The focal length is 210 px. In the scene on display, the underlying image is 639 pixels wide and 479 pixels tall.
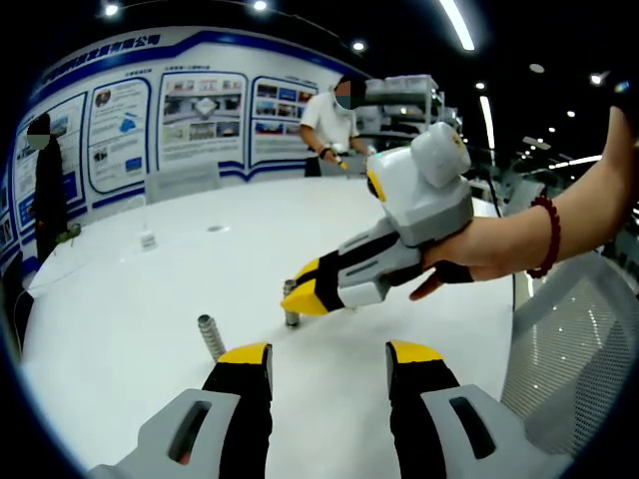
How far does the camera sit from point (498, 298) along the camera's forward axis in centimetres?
25.6

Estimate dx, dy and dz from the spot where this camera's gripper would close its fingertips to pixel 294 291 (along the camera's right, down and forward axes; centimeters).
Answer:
(-3.1, -1.7, 6.9)

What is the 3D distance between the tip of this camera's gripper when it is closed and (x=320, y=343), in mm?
96

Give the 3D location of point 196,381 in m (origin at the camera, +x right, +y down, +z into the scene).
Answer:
(-0.118, 0.126, 0.137)

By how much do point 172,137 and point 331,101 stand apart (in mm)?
1506

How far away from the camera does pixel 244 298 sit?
0.257m

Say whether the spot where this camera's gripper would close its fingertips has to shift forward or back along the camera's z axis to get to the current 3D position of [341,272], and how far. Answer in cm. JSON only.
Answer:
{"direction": "forward", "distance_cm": 5.2}

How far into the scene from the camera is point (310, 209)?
65.6 cm

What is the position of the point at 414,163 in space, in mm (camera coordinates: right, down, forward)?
(58, -53, 122)

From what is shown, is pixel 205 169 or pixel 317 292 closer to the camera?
pixel 317 292

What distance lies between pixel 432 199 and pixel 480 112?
18.137 ft

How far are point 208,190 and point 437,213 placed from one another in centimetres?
115.4

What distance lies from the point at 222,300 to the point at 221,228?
11.26 inches

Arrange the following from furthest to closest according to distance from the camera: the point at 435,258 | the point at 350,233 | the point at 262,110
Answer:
1. the point at 262,110
2. the point at 350,233
3. the point at 435,258

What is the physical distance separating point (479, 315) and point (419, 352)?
0.750 feet

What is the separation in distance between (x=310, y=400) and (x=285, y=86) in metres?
2.822

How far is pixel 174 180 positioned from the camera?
2.756 ft

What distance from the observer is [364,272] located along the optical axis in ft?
0.493

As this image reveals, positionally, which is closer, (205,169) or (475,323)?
(475,323)

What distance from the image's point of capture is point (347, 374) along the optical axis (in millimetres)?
167

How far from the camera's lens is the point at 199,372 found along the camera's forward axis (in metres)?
0.147

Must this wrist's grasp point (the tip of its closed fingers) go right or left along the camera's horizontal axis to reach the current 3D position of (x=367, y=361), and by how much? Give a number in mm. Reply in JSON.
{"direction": "right", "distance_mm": 38}

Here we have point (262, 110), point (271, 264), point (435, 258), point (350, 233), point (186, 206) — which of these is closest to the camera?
point (435, 258)

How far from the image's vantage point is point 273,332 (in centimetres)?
21.0

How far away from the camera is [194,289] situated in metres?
0.258

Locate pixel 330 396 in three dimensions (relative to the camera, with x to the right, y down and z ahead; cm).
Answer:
(0.5, 12.8, 14.5)

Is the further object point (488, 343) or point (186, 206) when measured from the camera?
point (186, 206)
